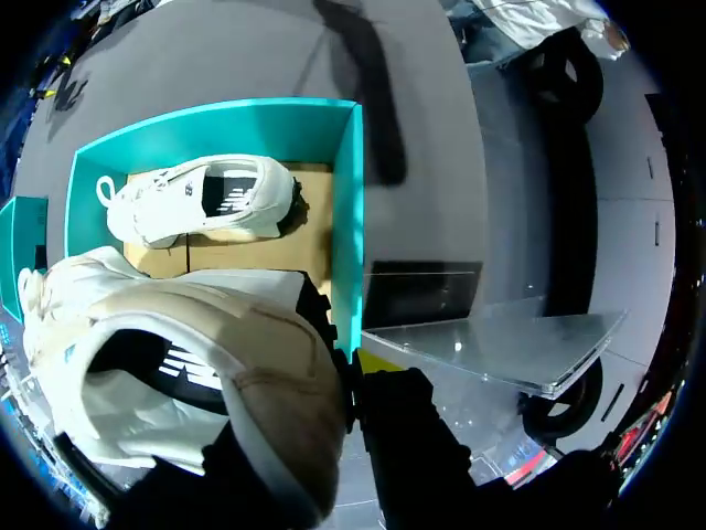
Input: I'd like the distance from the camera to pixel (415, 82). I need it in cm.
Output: Maybe 31.3 centimeters.
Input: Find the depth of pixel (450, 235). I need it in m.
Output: It's about 0.357 meters away.
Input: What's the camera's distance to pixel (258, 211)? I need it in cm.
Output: About 20.1 centimeters from the camera.
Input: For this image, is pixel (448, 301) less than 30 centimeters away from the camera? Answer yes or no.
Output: No.
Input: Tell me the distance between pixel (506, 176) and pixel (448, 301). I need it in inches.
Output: Somewhere around 56.8 inches.
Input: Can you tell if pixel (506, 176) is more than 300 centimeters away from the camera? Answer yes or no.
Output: No.
